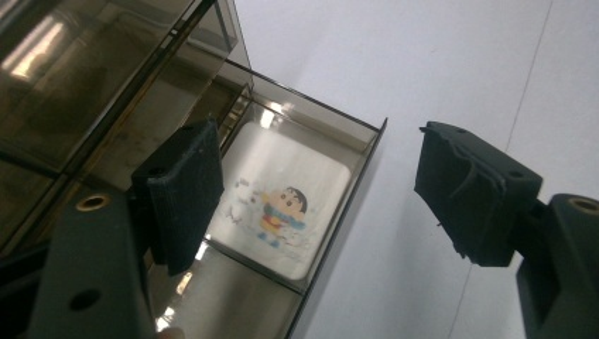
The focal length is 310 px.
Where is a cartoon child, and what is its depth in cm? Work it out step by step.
Location: (286, 206)
Opposite edges: (264, 215), (303, 219)
Apparent size = sqrt((303 - 264)^2 + (219 - 215)^2) = 39 px
True size ≈ 1.8 cm
Depth = focal length * true size / apparent size = 310 * 1.8 / 39 = 14.3 cm
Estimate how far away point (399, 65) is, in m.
0.171
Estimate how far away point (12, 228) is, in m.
0.071
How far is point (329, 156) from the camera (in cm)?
15.0
